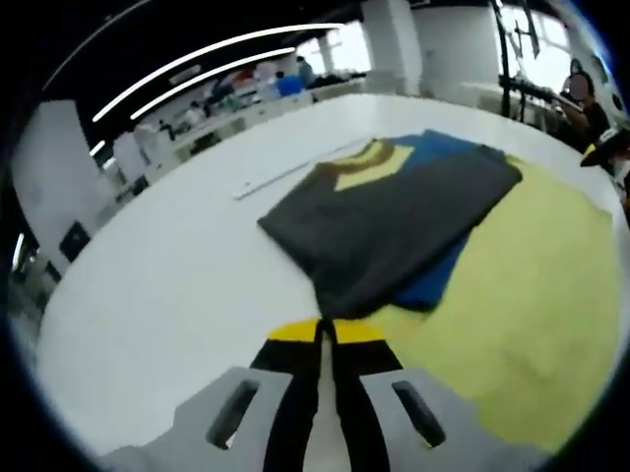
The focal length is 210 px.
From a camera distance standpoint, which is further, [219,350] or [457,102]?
[457,102]

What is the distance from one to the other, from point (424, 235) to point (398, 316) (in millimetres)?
69

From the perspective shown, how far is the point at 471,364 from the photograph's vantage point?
2.94 inches

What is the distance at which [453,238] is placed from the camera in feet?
0.46

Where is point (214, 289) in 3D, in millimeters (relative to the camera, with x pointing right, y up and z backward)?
(-97, -52, -164)

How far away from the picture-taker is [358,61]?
3.66 metres

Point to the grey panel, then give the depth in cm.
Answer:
(394,215), 17.4 cm

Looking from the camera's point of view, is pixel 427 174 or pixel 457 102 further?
pixel 457 102

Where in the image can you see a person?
(591, 99)

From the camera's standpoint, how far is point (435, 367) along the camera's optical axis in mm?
82

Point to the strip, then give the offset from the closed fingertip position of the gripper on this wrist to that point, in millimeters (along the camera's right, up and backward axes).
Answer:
[285,176], offset (-51, 130, -170)

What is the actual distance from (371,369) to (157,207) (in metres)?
0.54

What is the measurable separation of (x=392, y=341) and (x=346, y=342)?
0.03 meters

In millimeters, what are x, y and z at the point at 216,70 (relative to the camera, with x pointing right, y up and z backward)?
(-2936, 4426, -3897)

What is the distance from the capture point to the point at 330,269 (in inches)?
5.76

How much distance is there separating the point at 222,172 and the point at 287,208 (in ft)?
0.88

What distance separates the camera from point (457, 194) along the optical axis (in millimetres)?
175

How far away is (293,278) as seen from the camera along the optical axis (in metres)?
0.15

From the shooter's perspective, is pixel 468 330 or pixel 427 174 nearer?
pixel 468 330

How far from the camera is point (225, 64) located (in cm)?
392.0

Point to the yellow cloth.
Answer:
[532, 285]
